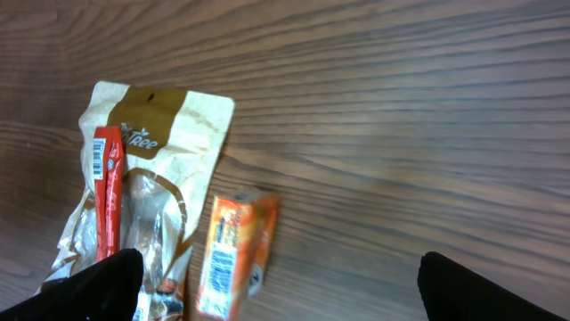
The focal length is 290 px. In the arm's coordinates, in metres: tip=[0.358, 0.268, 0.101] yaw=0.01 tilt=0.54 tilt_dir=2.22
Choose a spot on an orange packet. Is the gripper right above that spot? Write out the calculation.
Orange packet: at (242, 221)
Spot straight below the gripper: (336, 210)
Offset right in the picture ≈ -0.045 m
Offset up in the picture ≈ -0.001 m
Picture right, in the arm's axes = (cos(yaw), sin(yaw)) = (cos(0.01), sin(0.01)) = (1.000, 0.010)
Picture up, in the arm's axes = (-sin(yaw), cos(yaw)) = (-0.010, 1.000)
Move = offset right × picture right + offset up × picture up = -0.045 × (1.000, 0.010) + (-0.001) × (-0.010, 1.000) = (-0.045, -0.001) m
Target = tip + move = (0.358, 0.268) + (-0.045, -0.001) = (0.313, 0.267) m
Distance to move = √((-0.045)² + (-0.001)²) = 0.045 m
Lined up (within 0.02 m)? 0.045 ≥ 0.02, so no
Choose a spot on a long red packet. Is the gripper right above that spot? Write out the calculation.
Long red packet: at (108, 145)
Spot straight below the gripper: (336, 210)
Offset right in the picture ≈ -0.175 m
Offset up in the picture ≈ 0.045 m
Picture right, in the arm's axes = (cos(yaw), sin(yaw)) = (cos(0.01), sin(0.01)) = (1.000, 0.010)
Picture up, in the arm's axes = (-sin(yaw), cos(yaw)) = (-0.010, 1.000)
Move = offset right × picture right + offset up × picture up = -0.175 × (1.000, 0.010) + 0.045 × (-0.010, 1.000) = (-0.175, 0.043) m
Target = tip + move = (0.358, 0.268) + (-0.175, 0.043) = (0.183, 0.311) m
Distance to move = √((-0.175)² + 0.043²) = 0.180 m
Lined up (within 0.02 m)? 0.180 ≥ 0.02, so no
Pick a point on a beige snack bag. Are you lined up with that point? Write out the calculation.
Beige snack bag: at (173, 120)
Spot straight below the gripper: (336, 210)
Offset right in the picture ≈ -0.128 m
Offset up in the picture ≈ 0.065 m
Picture right, in the arm's axes = (cos(yaw), sin(yaw)) = (cos(0.01), sin(0.01)) = (1.000, 0.010)
Picture up, in the arm's axes = (-sin(yaw), cos(yaw)) = (-0.010, 1.000)
Move = offset right × picture right + offset up × picture up = -0.128 × (1.000, 0.010) + 0.065 × (-0.010, 1.000) = (-0.129, 0.064) m
Target = tip + move = (0.358, 0.268) + (-0.129, 0.064) = (0.229, 0.332) m
Distance to move = √((-0.129)² + 0.064²) = 0.144 m
Lined up (within 0.02 m)? 0.144 ≥ 0.02, so no
